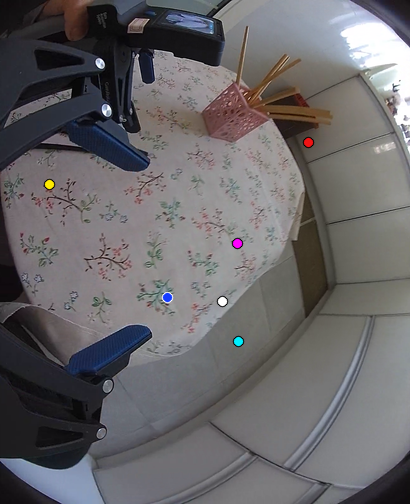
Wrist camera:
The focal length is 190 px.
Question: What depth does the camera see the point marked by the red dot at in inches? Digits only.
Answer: 37.3

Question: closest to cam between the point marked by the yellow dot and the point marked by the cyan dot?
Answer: point marked by the yellow dot

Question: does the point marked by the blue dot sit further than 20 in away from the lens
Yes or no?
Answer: No.

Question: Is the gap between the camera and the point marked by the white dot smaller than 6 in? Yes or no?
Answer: No.

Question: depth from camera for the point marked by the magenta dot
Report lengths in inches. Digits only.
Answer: 12.5

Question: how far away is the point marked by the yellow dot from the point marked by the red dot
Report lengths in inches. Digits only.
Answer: 51.0

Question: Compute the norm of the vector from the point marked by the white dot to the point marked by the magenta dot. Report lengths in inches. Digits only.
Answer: 3.9

